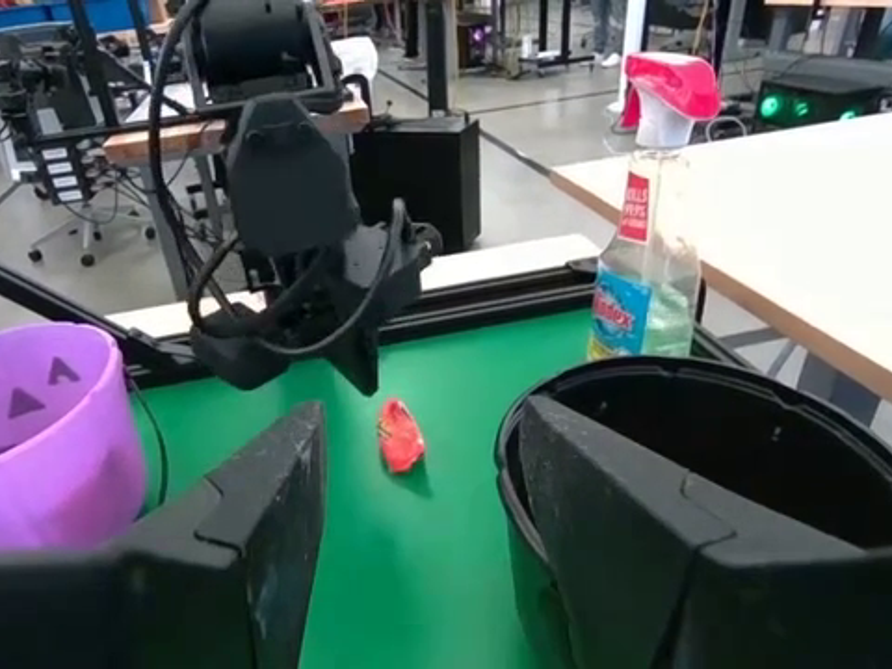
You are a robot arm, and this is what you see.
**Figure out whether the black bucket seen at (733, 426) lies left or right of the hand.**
right

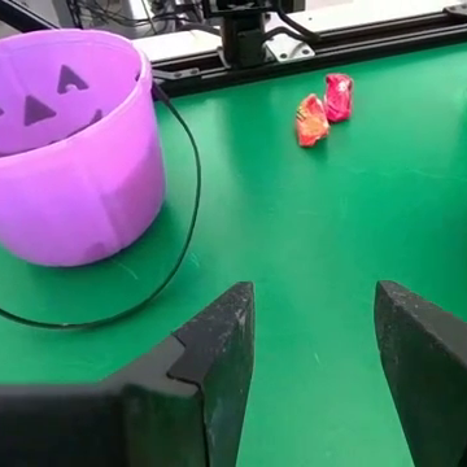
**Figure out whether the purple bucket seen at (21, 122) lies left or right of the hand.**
left

